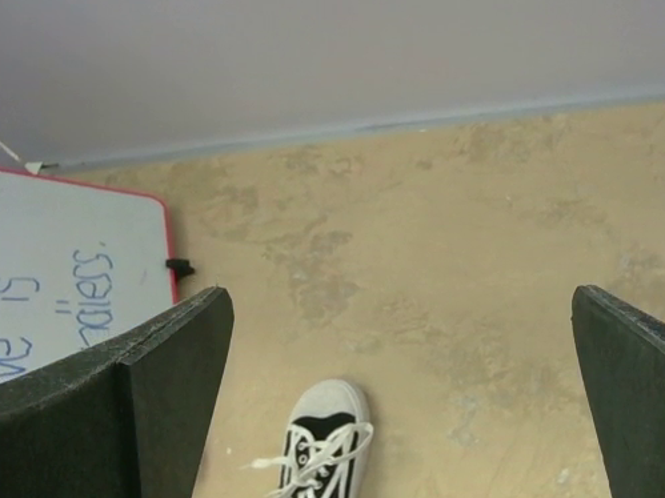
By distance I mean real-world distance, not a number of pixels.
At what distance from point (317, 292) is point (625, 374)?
0.67 meters

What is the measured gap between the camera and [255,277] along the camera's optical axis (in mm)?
818

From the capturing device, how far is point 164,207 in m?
0.91

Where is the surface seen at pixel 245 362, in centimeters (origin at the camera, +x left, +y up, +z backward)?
(10.6, -14.3, -75.1)

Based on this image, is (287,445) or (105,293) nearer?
(287,445)

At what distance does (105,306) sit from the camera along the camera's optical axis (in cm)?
75.3

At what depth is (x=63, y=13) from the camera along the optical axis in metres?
0.82

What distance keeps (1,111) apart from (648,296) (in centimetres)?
102.2

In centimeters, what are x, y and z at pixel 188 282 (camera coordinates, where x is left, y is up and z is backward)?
(20.0, -4.8, -85.4)

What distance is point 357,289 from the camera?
0.75 meters

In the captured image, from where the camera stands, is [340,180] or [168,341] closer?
[168,341]

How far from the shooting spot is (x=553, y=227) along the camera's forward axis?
2.321 feet

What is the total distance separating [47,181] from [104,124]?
0.21 metres

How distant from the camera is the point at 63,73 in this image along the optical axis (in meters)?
0.92

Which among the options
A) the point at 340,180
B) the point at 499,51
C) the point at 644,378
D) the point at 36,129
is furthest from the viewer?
the point at 36,129

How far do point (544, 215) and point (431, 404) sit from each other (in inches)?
11.10

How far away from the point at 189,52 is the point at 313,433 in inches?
21.72

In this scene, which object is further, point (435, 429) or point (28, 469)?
point (435, 429)

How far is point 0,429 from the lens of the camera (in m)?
0.07

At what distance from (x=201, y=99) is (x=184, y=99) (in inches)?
1.11

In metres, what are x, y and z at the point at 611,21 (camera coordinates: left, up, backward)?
(-0.356, 0.291, -0.693)

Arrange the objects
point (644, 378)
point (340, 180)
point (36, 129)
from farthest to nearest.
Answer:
point (36, 129) > point (340, 180) > point (644, 378)

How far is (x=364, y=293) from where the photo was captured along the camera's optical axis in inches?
29.45
